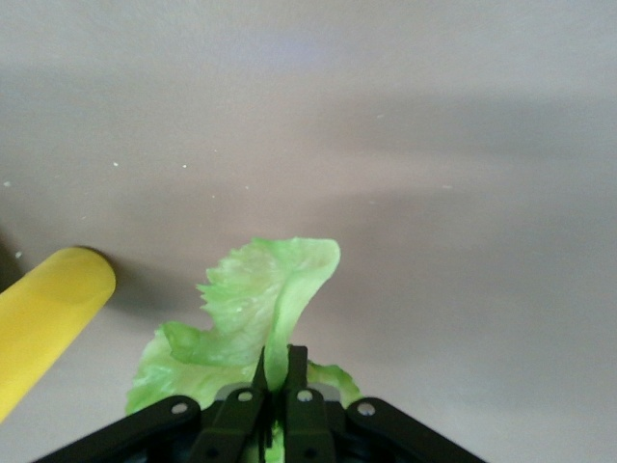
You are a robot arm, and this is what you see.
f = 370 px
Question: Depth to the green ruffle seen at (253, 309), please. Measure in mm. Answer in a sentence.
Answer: The depth at the green ruffle seen at (253, 309) is 165 millimetres.

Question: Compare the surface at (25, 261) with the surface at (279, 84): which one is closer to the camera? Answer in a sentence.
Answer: Of the surface at (25, 261) and the surface at (279, 84), the one in front from the camera's view is the surface at (279, 84).

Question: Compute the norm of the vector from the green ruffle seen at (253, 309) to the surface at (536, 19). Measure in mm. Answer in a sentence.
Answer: A string stretched from the green ruffle seen at (253, 309) to the surface at (536, 19) would measure 206 millimetres.

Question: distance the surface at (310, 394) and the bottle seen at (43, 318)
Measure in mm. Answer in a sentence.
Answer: The vector from the surface at (310, 394) to the bottle seen at (43, 318) has a length of 165 millimetres.

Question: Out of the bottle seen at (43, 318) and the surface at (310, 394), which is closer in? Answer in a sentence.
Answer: Looking at the bottle seen at (43, 318) and the surface at (310, 394), what sits nearer the lens is the surface at (310, 394).

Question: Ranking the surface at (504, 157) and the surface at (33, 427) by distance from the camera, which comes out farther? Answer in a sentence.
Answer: In terms of distance to the camera, between the surface at (504, 157) and the surface at (33, 427) the larger belongs to the surface at (33, 427).

